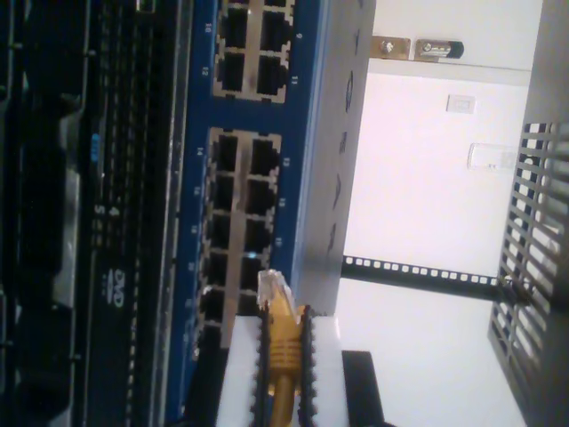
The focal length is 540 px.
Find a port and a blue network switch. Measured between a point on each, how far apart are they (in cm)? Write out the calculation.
Port: pixel (265, 156), depth ≈ 18.7 cm
Blue network switch: pixel (279, 66), depth ≈ 18.2 cm
Difference across the image ≈ 3.0 cm
Depth difference = 18.7 − 18.2 = 0.5 cm
Total distance = √(difference across the image² + depth difference²) = √(3.0² + 0.5²) = 3.0 cm
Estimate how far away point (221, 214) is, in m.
0.19
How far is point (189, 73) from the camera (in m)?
0.19
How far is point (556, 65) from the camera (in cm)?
47.0
